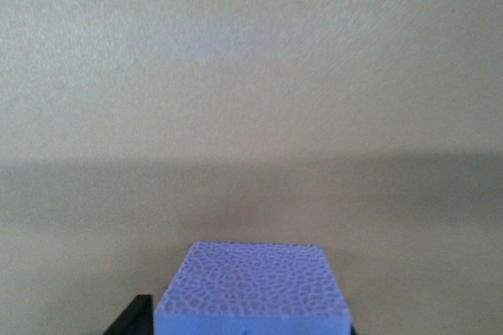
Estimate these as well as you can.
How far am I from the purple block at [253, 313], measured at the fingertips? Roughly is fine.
Estimated at 7 cm.
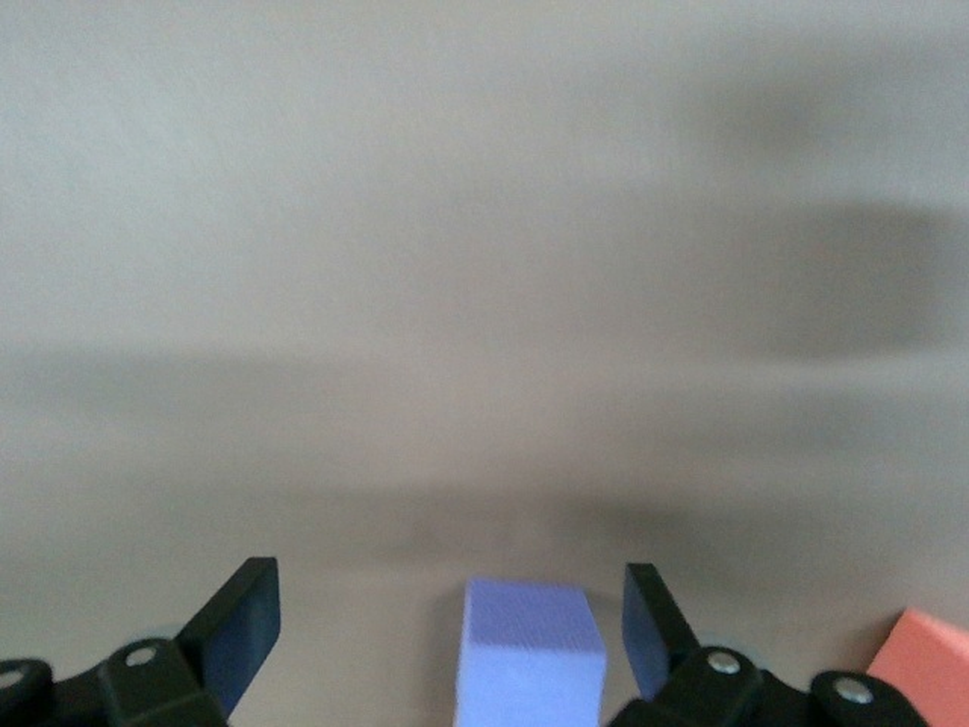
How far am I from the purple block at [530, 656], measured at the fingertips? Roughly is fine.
Estimated at 10 cm.
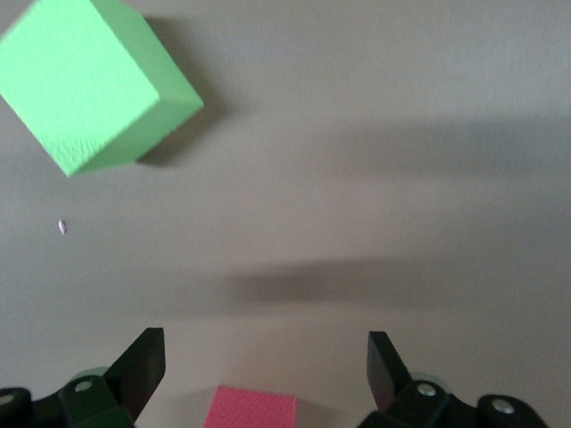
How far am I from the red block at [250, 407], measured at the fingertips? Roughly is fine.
Estimated at 11 cm.
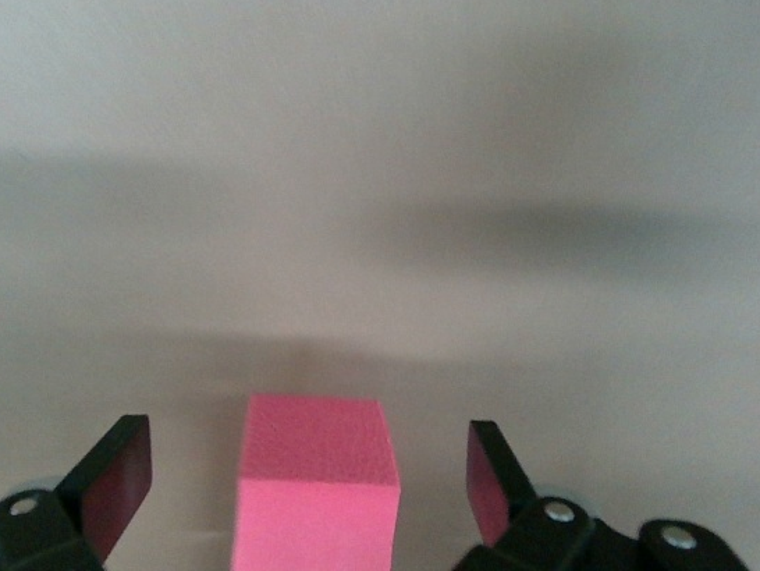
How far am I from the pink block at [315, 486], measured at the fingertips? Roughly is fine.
Estimated at 2 cm.
